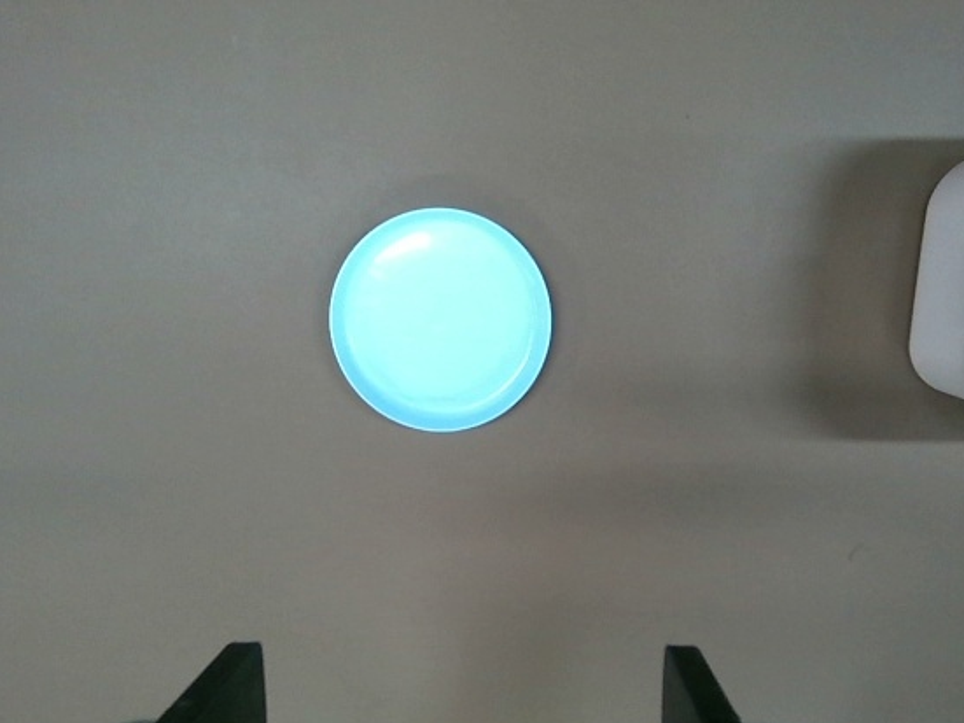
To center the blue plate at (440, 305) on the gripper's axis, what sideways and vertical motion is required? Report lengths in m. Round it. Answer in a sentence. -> In gripper coordinates, pointing the fingers straight at the blue plate at (440, 305) calls for a shift of 0.05 m to the left and 0.13 m up.
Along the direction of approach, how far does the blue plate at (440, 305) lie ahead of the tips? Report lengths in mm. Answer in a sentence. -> In the gripper's forward direction, the gap from the tips to the blue plate at (440, 305) measures 428 mm.
